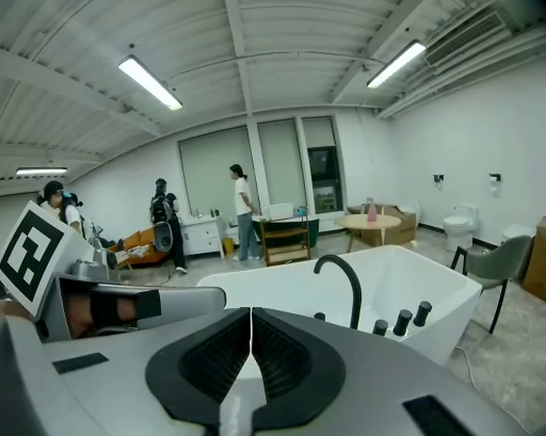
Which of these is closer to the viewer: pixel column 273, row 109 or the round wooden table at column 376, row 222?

Between pixel column 273, row 109 and the round wooden table at column 376, row 222, the one that comes first in depth is the round wooden table at column 376, row 222.

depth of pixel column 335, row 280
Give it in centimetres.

The camera is separated from pixel column 335, row 280 by 105.2 cm.

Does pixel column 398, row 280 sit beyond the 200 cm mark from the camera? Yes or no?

no

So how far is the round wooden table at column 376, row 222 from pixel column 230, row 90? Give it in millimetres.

The estimated distance from pixel column 230, row 90 to the round wooden table at column 376, row 222 is 2791 mm.

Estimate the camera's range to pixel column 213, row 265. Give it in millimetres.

Pixel column 213, row 265 lies at roughly 2512 mm from the camera.

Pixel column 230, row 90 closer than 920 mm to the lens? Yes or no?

no

